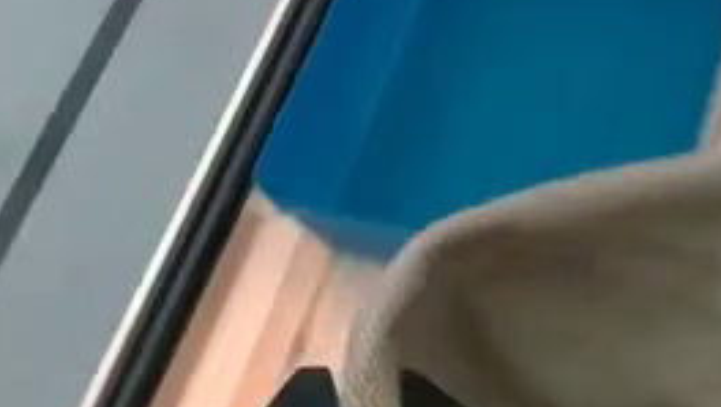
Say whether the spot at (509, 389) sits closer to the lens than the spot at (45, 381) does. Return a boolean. true
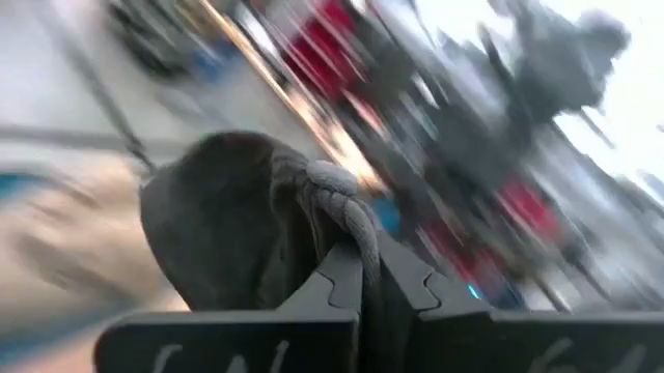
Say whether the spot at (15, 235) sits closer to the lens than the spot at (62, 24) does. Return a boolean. true
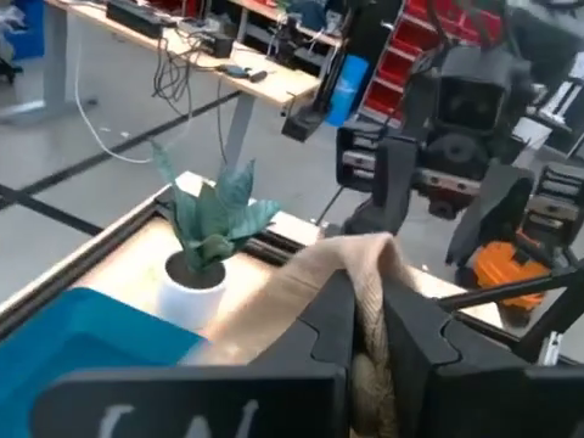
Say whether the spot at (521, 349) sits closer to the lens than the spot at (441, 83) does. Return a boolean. false
